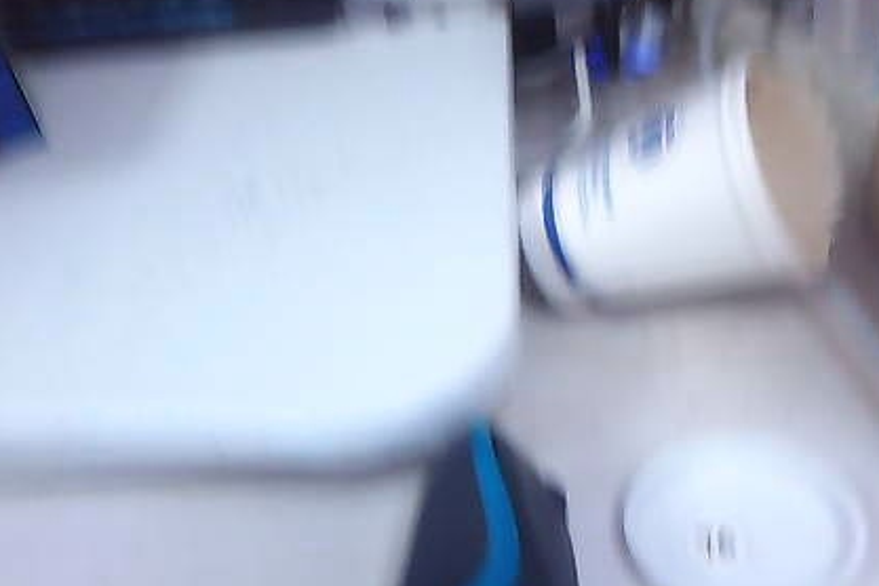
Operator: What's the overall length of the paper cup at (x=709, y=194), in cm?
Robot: 11.0cm.
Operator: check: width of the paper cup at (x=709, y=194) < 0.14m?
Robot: Yep.
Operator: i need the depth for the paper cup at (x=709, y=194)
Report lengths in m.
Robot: 0.309m.
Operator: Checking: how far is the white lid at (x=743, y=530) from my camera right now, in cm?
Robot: 28.9cm.
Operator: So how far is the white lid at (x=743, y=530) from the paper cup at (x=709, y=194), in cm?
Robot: 10.6cm.
